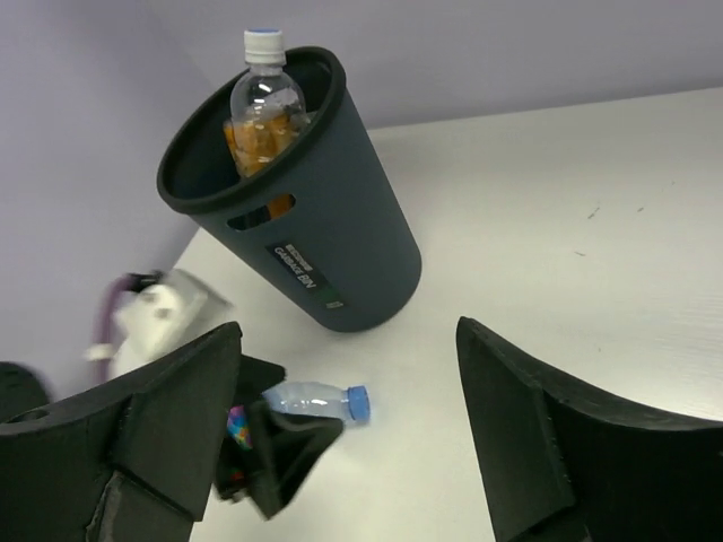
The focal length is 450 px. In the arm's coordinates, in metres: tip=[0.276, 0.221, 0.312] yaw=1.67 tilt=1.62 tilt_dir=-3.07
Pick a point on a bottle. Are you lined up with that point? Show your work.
Bottle: pixel (269, 117)
Spot straight below the gripper: (524, 531)
Gap right in the image ≈ -0.087 m
Gap up in the image ≈ 0.254 m
Image right, in the arm's axes = (cos(yaw), sin(yaw)) = (cos(1.67), sin(1.67)) = (-0.099, 0.995)
Image up, in the arm's axes = (-sin(yaw), cos(yaw)) = (-0.995, -0.099)
Move = gap right × image right + gap up × image up = -0.087 × (-0.099, 0.995) + 0.254 × (-0.995, -0.099) = (-0.244, -0.112) m
Target = tip + move = (0.276, 0.221) + (-0.244, -0.112) = (0.032, 0.109) m
Distance to move = √((-0.244)² + (-0.112)²) = 0.268 m
Lined up (within 0.02 m)? 0.268 ≥ 0.02, so no
